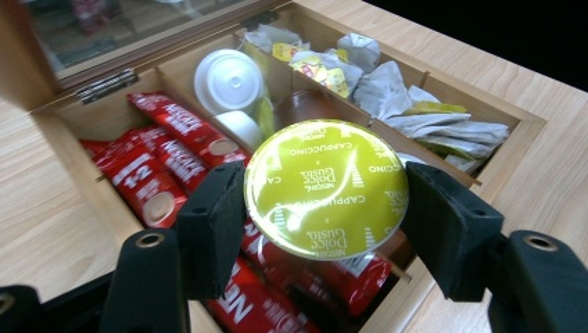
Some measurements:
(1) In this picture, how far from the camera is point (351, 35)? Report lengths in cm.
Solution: ~24.4 centimeters
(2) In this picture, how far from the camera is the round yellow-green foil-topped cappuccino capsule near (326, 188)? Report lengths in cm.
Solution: ~8.7 centimeters
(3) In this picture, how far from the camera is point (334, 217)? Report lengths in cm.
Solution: ~8.1 centimeters
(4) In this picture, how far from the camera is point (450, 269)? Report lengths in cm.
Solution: ~6.8 centimeters
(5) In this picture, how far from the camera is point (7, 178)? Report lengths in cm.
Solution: ~24.3 centimeters
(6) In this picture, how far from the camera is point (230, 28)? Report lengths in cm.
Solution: ~24.1 centimeters
